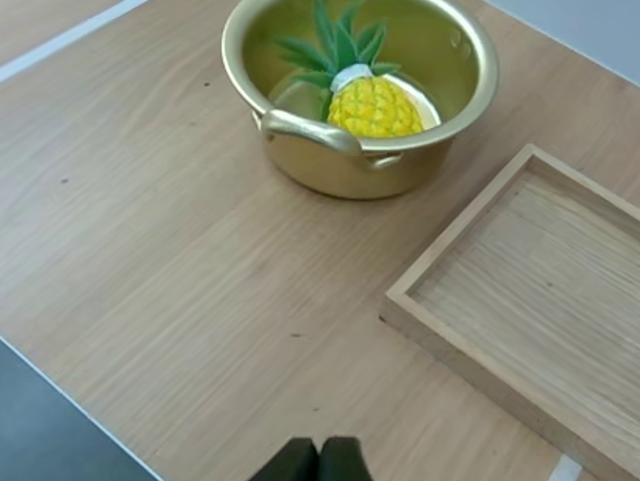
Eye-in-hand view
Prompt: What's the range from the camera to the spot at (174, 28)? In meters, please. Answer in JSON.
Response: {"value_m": 0.496}

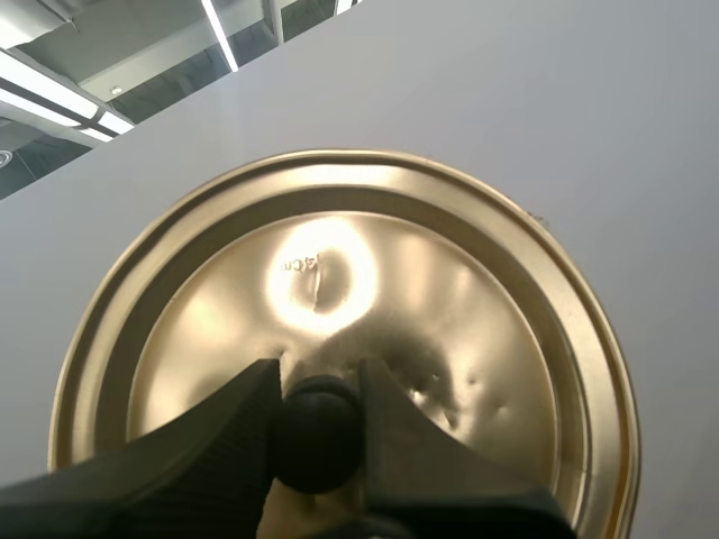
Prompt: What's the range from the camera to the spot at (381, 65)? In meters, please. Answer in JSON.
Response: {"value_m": 0.435}

